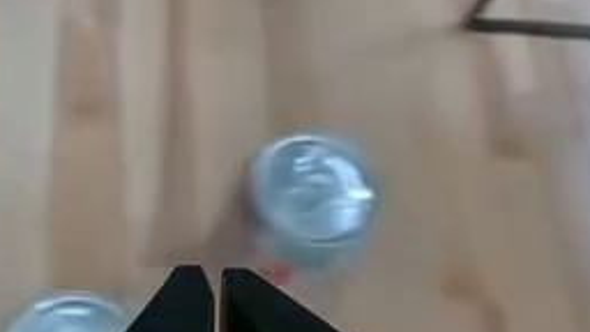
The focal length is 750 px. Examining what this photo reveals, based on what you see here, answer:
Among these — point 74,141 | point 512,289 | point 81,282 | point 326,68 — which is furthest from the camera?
point 326,68

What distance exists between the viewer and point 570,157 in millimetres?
527

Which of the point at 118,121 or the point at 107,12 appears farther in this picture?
the point at 107,12

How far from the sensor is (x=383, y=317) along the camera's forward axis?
436 millimetres

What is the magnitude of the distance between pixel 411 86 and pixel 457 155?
0.182ft

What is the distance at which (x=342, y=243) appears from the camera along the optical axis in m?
0.314

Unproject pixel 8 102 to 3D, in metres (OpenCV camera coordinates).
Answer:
(-0.172, -0.038, 0.429)

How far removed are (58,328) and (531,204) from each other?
334 mm

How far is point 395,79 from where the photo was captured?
0.519 meters

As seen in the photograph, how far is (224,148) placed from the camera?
45.8cm

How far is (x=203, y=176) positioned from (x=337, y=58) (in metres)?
0.132

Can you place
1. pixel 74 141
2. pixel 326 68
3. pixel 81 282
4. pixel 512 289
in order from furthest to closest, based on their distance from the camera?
pixel 326 68 → pixel 512 289 → pixel 74 141 → pixel 81 282

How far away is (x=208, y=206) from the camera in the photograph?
43.6 centimetres

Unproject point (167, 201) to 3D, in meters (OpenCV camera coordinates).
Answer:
(-0.075, 0.021, 0.430)

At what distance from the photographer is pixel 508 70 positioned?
0.549 meters

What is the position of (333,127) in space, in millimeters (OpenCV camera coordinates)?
(22, -24, 487)

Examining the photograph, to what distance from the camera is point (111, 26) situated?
476 millimetres

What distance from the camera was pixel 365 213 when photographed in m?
0.322

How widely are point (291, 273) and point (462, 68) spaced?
0.888 ft

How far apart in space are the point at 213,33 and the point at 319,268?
229mm

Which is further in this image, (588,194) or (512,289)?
(588,194)

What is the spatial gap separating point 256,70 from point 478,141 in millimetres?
150
